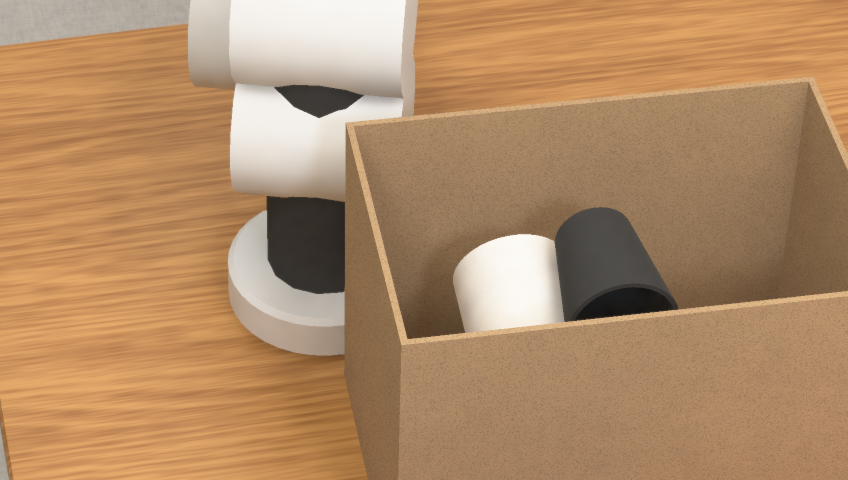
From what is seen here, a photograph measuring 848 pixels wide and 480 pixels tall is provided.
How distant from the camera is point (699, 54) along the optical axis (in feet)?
7.26

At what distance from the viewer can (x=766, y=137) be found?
1.87m

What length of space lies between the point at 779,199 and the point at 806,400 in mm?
200

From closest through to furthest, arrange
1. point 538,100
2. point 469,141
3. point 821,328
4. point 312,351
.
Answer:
1. point 821,328
2. point 469,141
3. point 312,351
4. point 538,100

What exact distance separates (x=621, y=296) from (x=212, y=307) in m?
0.33

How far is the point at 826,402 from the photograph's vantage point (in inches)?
69.00

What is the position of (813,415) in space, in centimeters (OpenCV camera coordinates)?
(23.5, 10.6, 175.8)

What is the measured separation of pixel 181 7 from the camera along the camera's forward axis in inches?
146.05

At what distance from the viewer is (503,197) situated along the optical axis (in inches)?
73.27

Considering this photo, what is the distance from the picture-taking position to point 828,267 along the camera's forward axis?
1840 millimetres

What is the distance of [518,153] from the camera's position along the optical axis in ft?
6.03

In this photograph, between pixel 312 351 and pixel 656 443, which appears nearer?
pixel 656 443

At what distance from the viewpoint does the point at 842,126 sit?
2.15 metres

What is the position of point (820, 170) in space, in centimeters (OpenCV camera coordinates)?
(25.0, -4.4, 183.6)

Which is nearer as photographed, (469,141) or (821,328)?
(821,328)

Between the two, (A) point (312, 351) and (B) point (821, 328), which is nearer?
(B) point (821, 328)

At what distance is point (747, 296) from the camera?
1961 mm

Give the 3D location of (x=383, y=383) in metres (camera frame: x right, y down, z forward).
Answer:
(-0.024, 0.086, 1.751)

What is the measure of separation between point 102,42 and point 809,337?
71.5cm

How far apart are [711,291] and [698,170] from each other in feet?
0.36

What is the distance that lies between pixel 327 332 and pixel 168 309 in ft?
0.40

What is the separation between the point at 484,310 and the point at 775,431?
19.1 centimetres

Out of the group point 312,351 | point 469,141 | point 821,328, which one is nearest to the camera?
point 821,328
